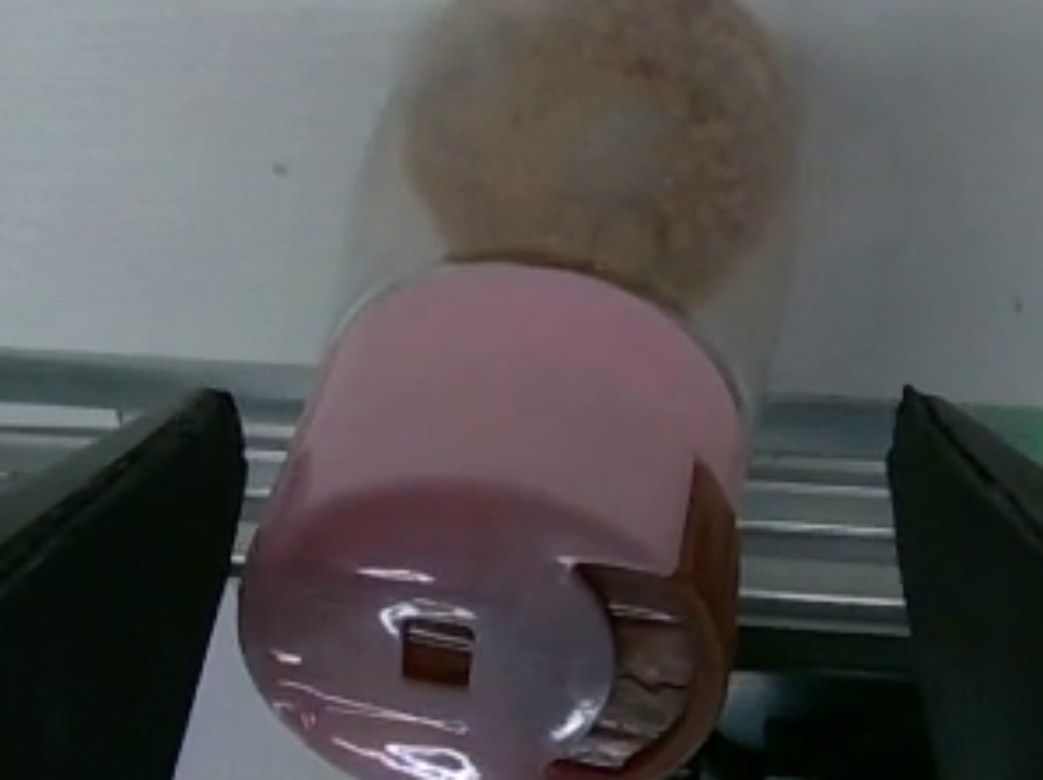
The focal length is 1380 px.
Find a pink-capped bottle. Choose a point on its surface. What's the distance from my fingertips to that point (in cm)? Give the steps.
Where the fingertips would meet: pixel (566, 422), depth ≈ 14.9 cm
Pink-capped bottle: pixel (495, 554), depth ≈ 11.8 cm
Forward = object depth − fingertip depth = 11.8 − 14.9 = -3.1 cm
Right of the fingertips ≈ -0.5 cm
Down from the fingertips ≈ 0.8 cm
Total distance = √(forward² + right² + down²) = √((-3.1)² + (-0.5)² + 0.8²) = 3.2 cm
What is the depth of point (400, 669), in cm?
12.6
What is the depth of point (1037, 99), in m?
0.20
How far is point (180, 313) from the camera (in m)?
0.24
